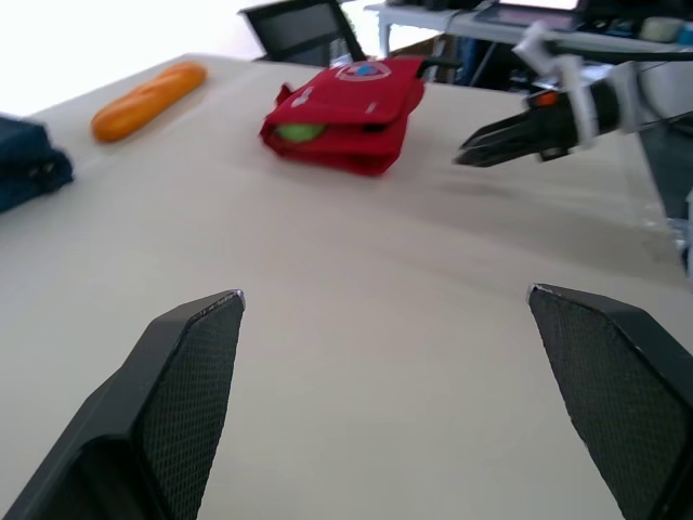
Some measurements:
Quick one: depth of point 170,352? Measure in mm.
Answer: That's 67 mm.
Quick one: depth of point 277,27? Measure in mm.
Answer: That's 1043 mm.
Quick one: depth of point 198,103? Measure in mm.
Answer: That's 610 mm.
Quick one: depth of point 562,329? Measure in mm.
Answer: That's 89 mm.
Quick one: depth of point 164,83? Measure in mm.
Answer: That's 599 mm.
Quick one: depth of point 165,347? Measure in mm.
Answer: That's 68 mm.
